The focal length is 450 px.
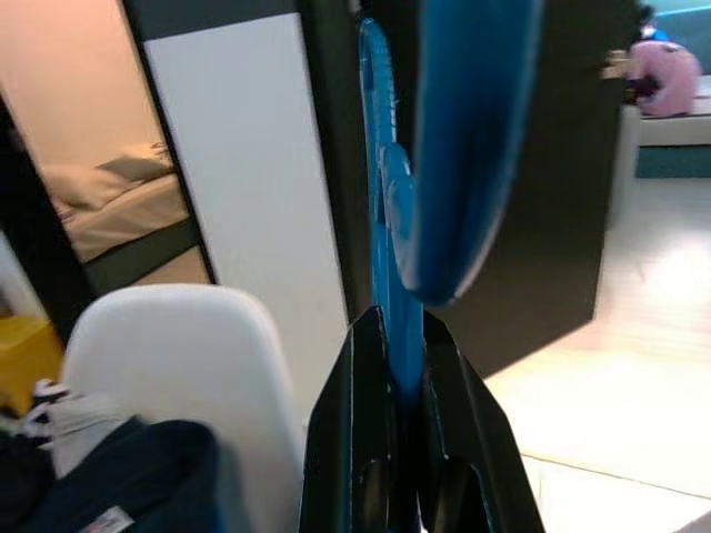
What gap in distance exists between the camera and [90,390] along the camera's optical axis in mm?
484

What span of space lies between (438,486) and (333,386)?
2.2 centimetres

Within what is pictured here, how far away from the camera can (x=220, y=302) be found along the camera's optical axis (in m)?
0.461

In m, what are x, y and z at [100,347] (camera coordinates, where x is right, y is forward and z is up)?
(-0.275, 0.484, -0.096)

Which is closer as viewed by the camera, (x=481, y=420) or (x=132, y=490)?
(x=481, y=420)

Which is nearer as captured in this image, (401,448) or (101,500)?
(401,448)

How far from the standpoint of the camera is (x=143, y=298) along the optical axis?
48.5 centimetres

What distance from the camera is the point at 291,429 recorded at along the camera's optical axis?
425 mm

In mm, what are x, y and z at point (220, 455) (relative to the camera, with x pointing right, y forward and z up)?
(-137, 453, -199)

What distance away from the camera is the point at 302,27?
27.62 inches

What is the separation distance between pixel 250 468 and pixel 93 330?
0.740 feet

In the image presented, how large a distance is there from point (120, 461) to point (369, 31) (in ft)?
1.138

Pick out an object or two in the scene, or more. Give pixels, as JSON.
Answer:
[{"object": "blue bar", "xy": [401, 278]}]

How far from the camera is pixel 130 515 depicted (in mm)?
304

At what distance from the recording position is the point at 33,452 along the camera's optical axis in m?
0.335

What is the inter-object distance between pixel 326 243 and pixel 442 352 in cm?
79.0

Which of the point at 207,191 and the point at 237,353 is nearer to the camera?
the point at 237,353

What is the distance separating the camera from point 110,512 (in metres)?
0.302
